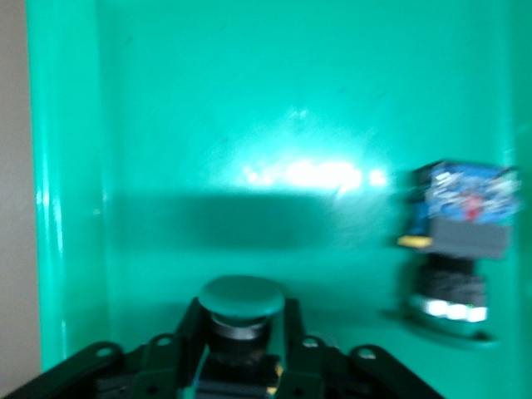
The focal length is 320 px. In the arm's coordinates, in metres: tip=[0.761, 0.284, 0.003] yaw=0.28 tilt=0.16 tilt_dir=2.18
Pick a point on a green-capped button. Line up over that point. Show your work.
Green-capped button: pixel (233, 297)
Spot straight below the gripper: (246, 317)
Offset right in the picture: about -0.002 m
Offset up in the picture: about 0.017 m
Picture right, in the arm's axes = (cos(yaw), sin(yaw)) = (cos(0.28), sin(0.28)) = (0.961, 0.276)
Picture up, in the arm's axes = (-sin(yaw), cos(yaw)) = (-0.276, 0.961)
Move = offset right * picture right + offset up * picture up = -0.002 * (0.961, 0.276) + 0.017 * (-0.276, 0.961) = (-0.007, 0.016) m
Target = tip + move = (0.761, 0.284) + (-0.007, 0.016) = (0.754, 0.300) m
Length of the move = sqrt((-0.007)^2 + 0.016^2) = 0.017 m
Already lined up (within 0.02 m)? 0.017 < 0.02, so yes
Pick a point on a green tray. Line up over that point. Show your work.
Green tray: pixel (220, 137)
Spot straight below the gripper: (246, 317)
Offset right in the picture: about -0.013 m
Offset up in the picture: about 0.093 m
Picture right, in the arm's axes = (cos(yaw), sin(yaw)) = (cos(0.28), sin(0.28)) = (0.961, 0.276)
Picture up, in the arm's axes = (-sin(yaw), cos(yaw)) = (-0.276, 0.961)
Move = offset right * picture right + offset up * picture up = -0.013 * (0.961, 0.276) + 0.093 * (-0.276, 0.961) = (-0.038, 0.086) m
Target = tip + move = (0.761, 0.284) + (-0.038, 0.086) = (0.723, 0.370) m
Length of the move = sqrt((-0.038)^2 + 0.086^2) = 0.094 m
Already lined up (within 0.02 m)? 0.094 >= 0.02, so no
